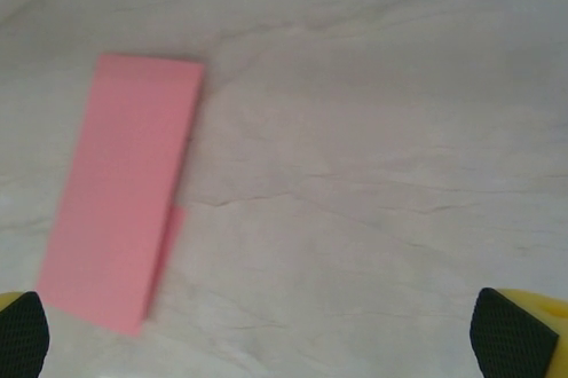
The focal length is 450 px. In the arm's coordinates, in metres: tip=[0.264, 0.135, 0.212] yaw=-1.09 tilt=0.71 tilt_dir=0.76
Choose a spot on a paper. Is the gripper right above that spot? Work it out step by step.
Paper: at (124, 199)
Going straight down, the gripper lands at: (333, 263)
Offset right in the picture ≈ -0.150 m
Offset up in the picture ≈ 0.046 m
Picture right, in the arm's axes = (cos(yaw), sin(yaw)) = (cos(-1.09), sin(-1.09)) = (0.462, -0.887)
Picture up, in the arm's axes = (-sin(yaw), cos(yaw)) = (0.887, 0.462)
Move = offset right · picture right + offset up · picture up = -0.150 · (0.462, -0.887) + 0.046 · (0.887, 0.462) = (-0.028, 0.154) m
Goal = tip + move = (0.264, 0.135) + (-0.028, 0.154) = (0.236, 0.289) m
Length of the move = √((-0.028)² + 0.154²) = 0.157 m
Lined up (within 0.02 m)? 0.157 ≥ 0.02, so no
